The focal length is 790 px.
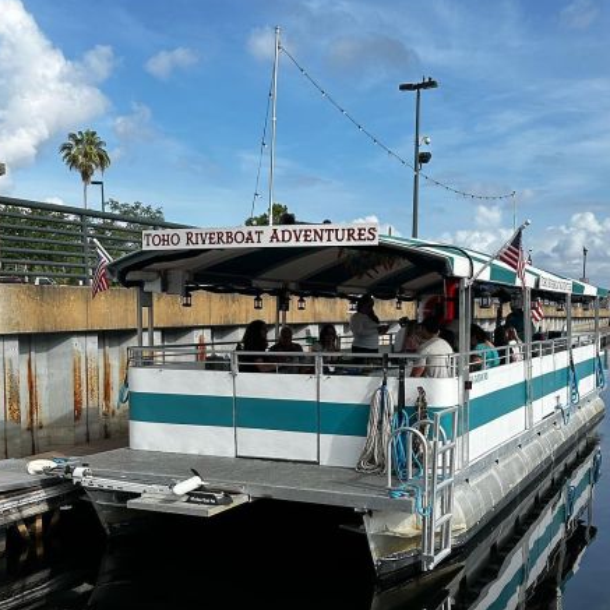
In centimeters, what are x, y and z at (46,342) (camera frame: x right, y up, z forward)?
(-431, -63, 1340)

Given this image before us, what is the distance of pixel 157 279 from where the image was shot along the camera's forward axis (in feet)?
35.9

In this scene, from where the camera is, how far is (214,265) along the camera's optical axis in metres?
11.3

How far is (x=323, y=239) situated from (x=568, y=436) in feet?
31.8

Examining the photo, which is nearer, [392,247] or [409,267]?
[392,247]

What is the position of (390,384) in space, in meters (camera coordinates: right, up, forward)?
(0.97, -0.90, 8.89)

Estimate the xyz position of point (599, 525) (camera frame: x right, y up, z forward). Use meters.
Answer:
(4.78, -3.58, 12.57)

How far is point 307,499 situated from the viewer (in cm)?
810

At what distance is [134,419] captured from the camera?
34.6 ft

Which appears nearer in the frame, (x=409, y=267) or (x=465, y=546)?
(x=465, y=546)

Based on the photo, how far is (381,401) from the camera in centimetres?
884

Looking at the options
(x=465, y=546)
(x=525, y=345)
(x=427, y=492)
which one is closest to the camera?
(x=427, y=492)

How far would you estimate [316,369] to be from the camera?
9336 mm

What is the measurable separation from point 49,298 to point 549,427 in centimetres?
896

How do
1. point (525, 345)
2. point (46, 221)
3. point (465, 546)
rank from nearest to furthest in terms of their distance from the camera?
1. point (465, 546)
2. point (525, 345)
3. point (46, 221)

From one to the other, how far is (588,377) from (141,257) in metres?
12.5

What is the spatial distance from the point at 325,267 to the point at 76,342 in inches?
185

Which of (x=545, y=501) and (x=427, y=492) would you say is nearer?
(x=427, y=492)

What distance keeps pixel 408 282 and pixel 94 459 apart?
7.23m

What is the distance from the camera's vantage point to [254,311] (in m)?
18.9

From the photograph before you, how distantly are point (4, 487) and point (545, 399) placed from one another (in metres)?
8.88

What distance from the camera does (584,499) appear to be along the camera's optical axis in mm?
14126

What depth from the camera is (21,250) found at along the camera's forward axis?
13878 mm
